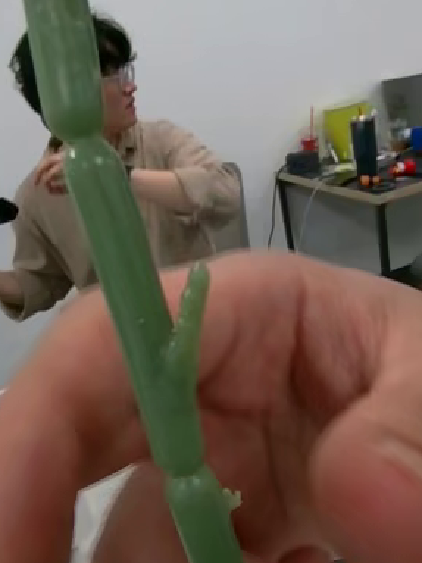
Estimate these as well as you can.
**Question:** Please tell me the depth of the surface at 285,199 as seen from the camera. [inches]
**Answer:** About 102.5 in.

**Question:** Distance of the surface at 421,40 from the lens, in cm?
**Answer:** About 261.0 cm.

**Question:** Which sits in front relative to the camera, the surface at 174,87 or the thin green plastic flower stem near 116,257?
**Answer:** The thin green plastic flower stem near 116,257.

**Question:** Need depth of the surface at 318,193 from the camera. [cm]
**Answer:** About 258.9 cm.

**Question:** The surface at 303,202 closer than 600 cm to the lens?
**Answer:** Yes.

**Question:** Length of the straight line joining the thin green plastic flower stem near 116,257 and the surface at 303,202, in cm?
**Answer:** About 259.5 cm.

